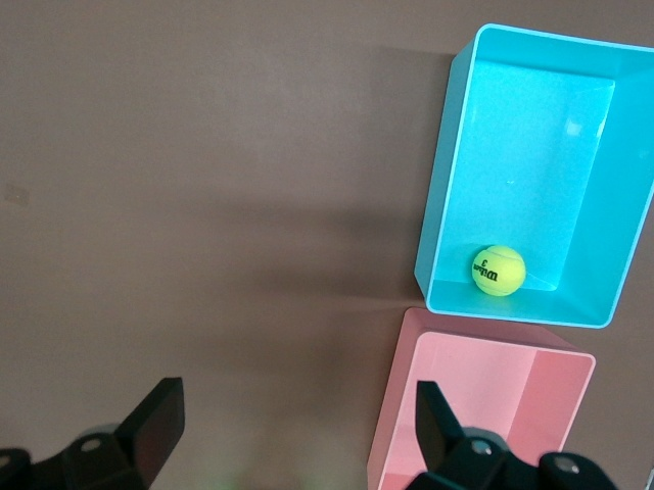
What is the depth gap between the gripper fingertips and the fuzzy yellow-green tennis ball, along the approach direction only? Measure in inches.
About 13.6 in
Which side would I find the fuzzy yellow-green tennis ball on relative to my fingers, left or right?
Right
